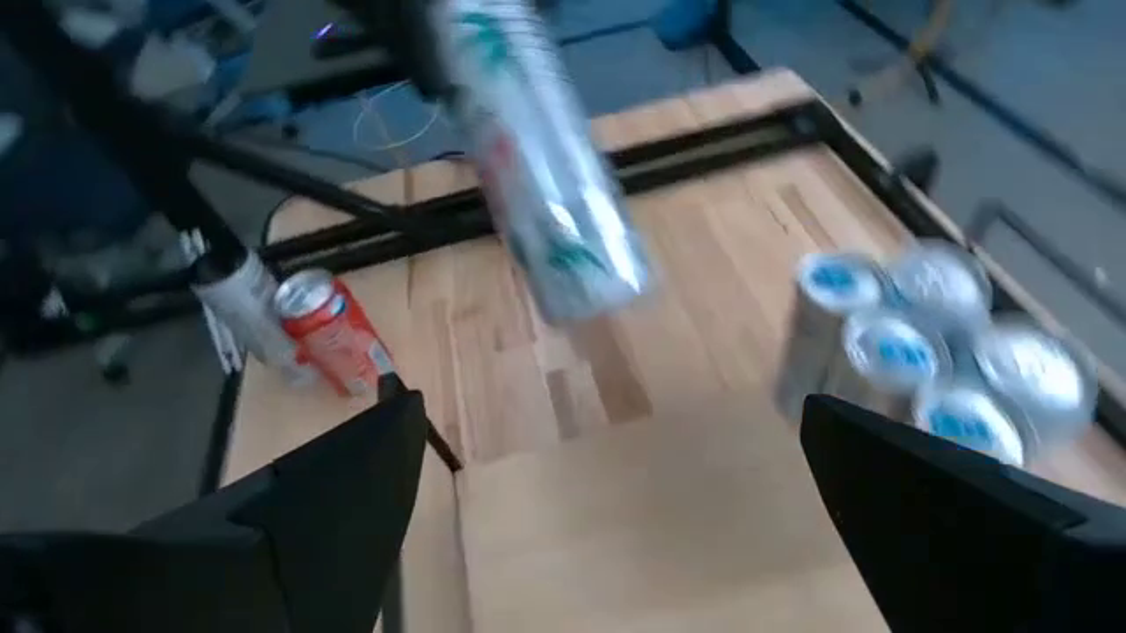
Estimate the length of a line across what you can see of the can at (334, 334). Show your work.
Physical size ≈ 6.0 cm
Edge pixels: (307, 355), (363, 312)
Size in the image = √((363 - 307)² + (355 - 312)²) = 71 px
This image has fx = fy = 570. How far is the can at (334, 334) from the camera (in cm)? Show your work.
Depth = focal length · physical size / size in the image = 570 · 6.0 / 71 = 48.2 cm
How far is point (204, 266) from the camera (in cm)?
48.2
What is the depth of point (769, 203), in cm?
65.6
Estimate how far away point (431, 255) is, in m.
0.683
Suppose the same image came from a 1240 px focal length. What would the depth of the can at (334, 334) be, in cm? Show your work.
Depth = focal length · physical size / size in the image = 1240 · 6.0 / 71 = 104.8 cm
